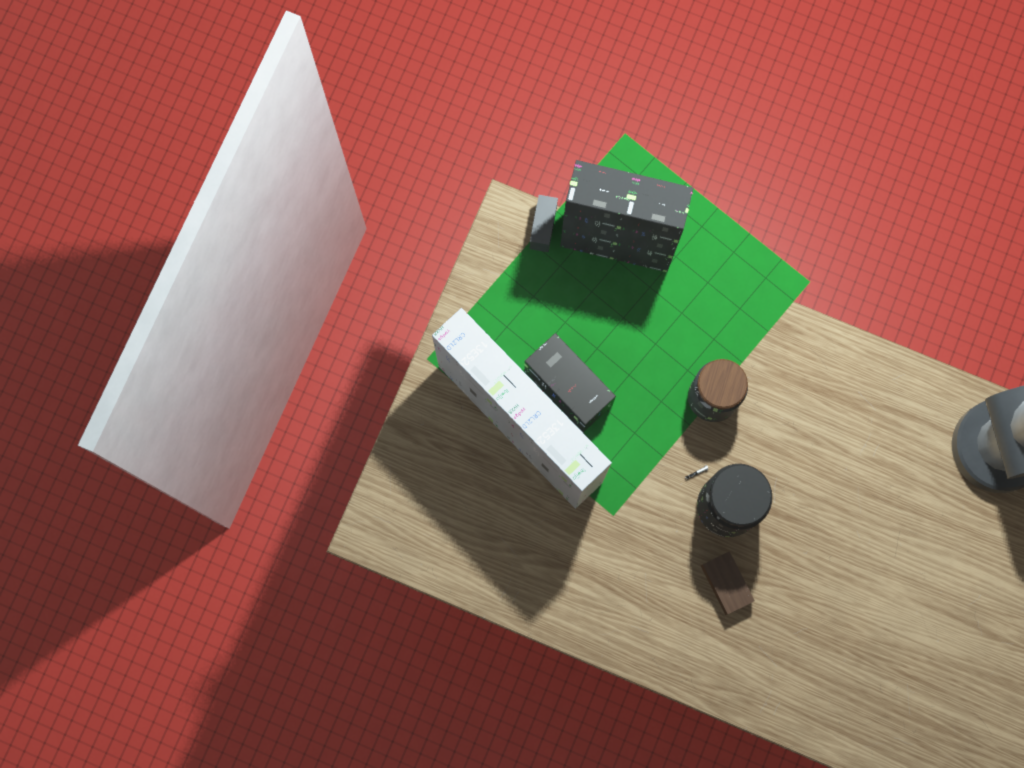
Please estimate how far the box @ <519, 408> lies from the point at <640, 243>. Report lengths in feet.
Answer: 1.0
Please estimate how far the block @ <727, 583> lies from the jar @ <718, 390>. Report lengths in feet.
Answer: 0.9
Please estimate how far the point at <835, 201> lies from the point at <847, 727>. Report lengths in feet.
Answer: 3.8
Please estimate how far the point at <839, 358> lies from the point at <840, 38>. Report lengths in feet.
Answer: 3.4
